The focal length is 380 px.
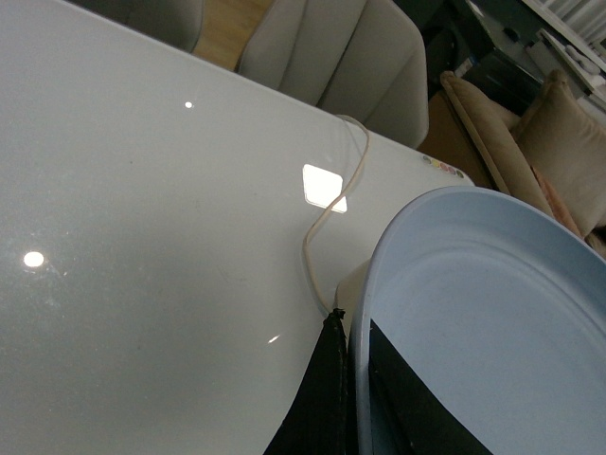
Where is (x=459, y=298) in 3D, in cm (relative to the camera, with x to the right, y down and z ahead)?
(6.4, 2.7, 15.5)

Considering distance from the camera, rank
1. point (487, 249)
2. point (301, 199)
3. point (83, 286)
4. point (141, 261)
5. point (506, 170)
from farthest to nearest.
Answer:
point (506, 170) > point (301, 199) > point (141, 261) > point (83, 286) > point (487, 249)

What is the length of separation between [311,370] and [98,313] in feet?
1.071

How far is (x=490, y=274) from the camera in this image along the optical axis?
169 millimetres

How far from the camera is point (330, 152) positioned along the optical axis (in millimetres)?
677

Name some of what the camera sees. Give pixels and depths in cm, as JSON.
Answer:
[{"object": "pale blue plate", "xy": [483, 314], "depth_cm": 15.7}]

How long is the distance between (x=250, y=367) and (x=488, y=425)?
293mm

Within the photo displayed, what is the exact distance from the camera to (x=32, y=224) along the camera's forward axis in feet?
1.155

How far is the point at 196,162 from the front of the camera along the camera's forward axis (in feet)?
1.649

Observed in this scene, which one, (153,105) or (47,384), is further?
(153,105)

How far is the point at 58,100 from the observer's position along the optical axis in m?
0.445

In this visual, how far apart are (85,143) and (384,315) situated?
432mm

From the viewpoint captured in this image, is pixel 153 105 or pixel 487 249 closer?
pixel 487 249

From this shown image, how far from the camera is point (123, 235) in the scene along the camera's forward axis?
0.393 m

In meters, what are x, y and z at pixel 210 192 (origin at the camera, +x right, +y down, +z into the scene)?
(-0.119, -0.051, 0.486)

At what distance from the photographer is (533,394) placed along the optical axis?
146 mm

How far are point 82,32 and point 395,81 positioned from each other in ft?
2.070

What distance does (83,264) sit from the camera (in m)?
0.355
